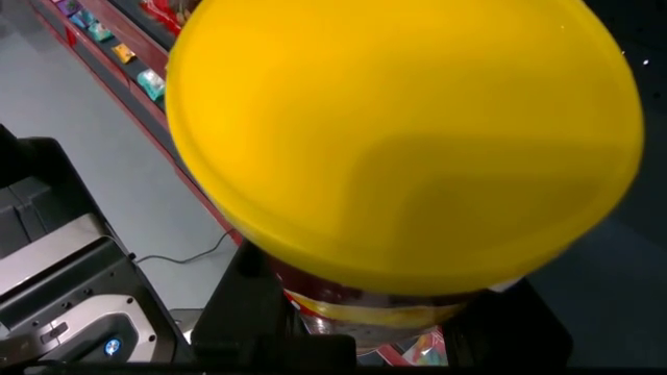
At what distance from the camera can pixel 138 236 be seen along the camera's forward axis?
1.302 metres

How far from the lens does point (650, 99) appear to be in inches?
13.42

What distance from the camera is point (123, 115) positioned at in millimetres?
1583

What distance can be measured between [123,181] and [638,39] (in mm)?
1595

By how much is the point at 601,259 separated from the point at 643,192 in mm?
82

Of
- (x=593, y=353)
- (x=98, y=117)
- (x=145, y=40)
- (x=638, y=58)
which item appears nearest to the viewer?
(x=593, y=353)

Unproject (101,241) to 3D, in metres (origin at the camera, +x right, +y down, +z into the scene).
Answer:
(-0.316, 0.071, 0.467)

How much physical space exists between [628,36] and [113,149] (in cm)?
170.8

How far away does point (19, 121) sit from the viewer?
1.598 meters

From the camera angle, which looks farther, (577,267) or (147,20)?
(147,20)

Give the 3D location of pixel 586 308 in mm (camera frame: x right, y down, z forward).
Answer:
(181, 85, 245)

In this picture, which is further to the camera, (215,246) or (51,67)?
(51,67)

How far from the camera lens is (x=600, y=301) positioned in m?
0.247

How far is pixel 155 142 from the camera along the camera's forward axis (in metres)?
1.458

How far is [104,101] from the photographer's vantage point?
163.1cm

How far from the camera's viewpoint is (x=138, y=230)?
1.313 meters

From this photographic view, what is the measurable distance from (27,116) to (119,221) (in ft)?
2.675

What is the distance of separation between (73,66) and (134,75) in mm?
1073

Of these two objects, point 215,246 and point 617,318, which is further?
point 215,246

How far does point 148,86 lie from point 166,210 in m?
0.539

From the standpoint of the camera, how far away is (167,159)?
57.30 inches

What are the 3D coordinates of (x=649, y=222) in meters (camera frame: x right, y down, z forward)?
(0.254, 0.026, 0.275)

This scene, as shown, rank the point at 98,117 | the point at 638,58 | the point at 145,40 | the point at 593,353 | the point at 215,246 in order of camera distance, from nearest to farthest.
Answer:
the point at 593,353
the point at 638,58
the point at 145,40
the point at 215,246
the point at 98,117
